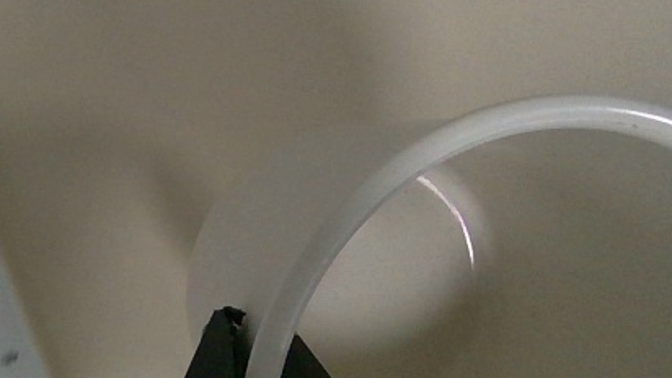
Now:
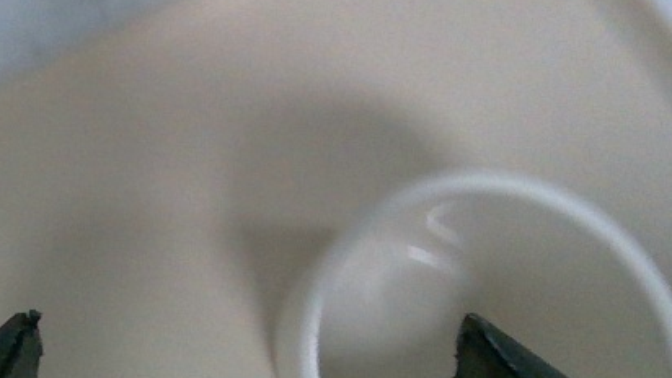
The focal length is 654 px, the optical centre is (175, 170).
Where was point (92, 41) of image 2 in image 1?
out of view
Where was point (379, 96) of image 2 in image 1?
[436, 25]
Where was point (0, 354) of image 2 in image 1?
on the gripper
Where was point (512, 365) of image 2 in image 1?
on the gripper
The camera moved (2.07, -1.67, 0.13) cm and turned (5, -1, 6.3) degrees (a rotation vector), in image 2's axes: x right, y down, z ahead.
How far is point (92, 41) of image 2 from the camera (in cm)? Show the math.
In image 1: out of view, so can't triangulate
Depth by eye ≈ 25.5 cm
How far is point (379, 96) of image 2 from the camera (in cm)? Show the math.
In image 1: (436, 25)
Lens distortion: small
Without the rotation = (436, 25) rotated by (-5, 1, -6.3) degrees = (430, 55)
Disparity in x = 430 - 379 = 51 px
Pixels from centre = 430 - 175 = 255 px
Depth = (focal length × move right - pixels from centre × move ahead) / disparity = (654 × 2.07 - 255 × 0.13) / 51 = (1353.78 - 33.15) / 51 = 1320.63 / 51 = 25.9 cm
